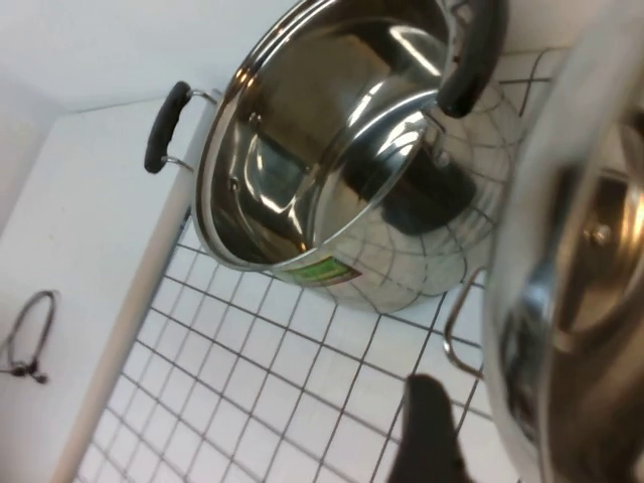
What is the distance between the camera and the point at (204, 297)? 650 mm
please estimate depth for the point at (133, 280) 787 mm
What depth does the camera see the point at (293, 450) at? 483 mm
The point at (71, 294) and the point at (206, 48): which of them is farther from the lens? The point at (71, 294)
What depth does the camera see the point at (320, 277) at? 395 mm
